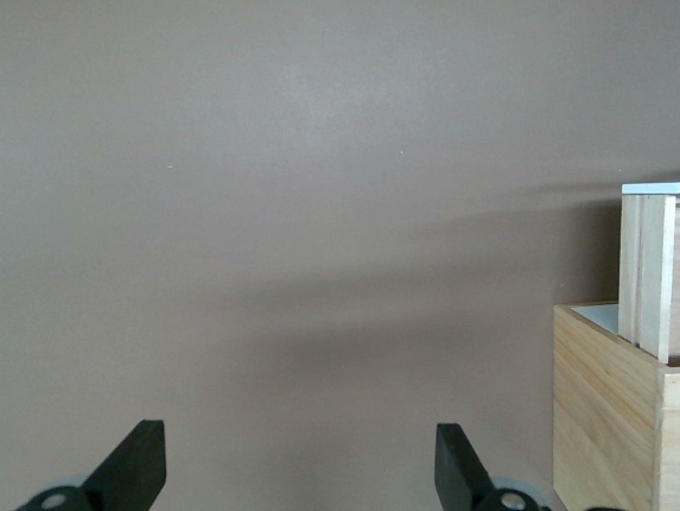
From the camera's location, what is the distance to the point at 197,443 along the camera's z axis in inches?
23.92

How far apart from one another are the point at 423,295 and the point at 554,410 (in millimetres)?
228

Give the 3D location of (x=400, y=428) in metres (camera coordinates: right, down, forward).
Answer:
(0.079, 0.227, 0.603)

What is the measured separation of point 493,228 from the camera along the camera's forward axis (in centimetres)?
55.6

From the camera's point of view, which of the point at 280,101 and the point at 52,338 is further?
the point at 52,338

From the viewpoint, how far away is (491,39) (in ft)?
1.694

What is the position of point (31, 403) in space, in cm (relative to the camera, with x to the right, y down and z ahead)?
(-41.0, 19.6, 59.7)

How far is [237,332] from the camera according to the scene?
578mm

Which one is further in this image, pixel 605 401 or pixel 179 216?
pixel 179 216

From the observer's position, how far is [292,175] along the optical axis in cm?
54.4

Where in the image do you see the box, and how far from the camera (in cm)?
(614, 431), 44.8 cm

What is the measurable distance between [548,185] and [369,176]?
0.212m

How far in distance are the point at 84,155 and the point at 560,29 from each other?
566 mm

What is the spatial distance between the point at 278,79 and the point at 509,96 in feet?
0.870

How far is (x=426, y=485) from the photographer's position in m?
0.620

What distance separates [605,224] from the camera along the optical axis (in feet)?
1.824

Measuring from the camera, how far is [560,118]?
0.533 metres
